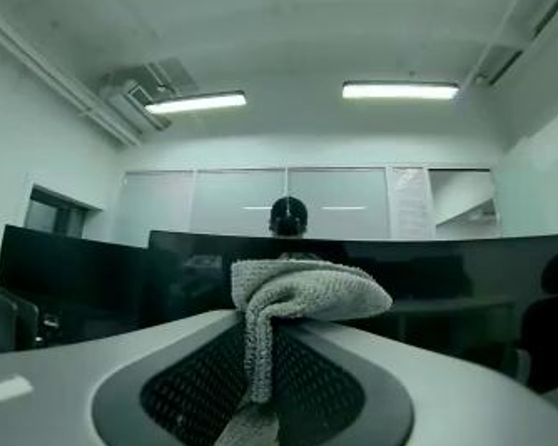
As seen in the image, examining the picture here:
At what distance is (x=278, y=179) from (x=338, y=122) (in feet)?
3.449

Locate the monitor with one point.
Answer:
(480, 271)

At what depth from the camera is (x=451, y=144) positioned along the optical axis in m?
2.718

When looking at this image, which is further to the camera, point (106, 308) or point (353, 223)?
point (353, 223)

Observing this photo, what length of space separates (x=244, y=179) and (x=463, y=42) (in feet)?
10.328

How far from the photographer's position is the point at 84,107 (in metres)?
2.287

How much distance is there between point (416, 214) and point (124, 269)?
2.791m

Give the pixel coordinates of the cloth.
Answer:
(294, 293)

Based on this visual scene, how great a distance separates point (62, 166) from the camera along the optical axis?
241.4cm

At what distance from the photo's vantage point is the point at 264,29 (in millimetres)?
2106

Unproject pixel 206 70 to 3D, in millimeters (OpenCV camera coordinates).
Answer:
(-969, -2032, 2929)

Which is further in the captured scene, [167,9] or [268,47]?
[268,47]

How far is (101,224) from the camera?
10.282 feet

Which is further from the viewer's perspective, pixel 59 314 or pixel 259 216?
pixel 259 216

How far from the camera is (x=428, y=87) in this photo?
2.014m

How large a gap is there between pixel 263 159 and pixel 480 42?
304.6 centimetres

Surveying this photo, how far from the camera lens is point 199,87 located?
323.3 cm

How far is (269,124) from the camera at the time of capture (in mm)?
3070

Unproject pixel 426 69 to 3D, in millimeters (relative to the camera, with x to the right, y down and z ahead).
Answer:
(1969, -1932, 2679)
